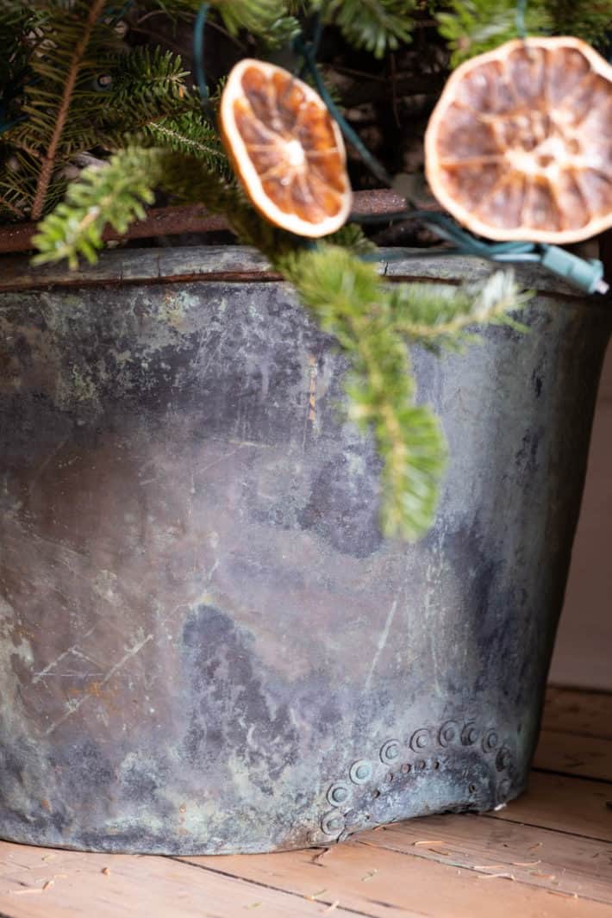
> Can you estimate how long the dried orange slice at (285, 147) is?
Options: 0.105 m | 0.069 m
0.069 m
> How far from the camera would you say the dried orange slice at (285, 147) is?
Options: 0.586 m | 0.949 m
0.586 m
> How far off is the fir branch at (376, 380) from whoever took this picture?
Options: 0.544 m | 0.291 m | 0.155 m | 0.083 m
0.544 m
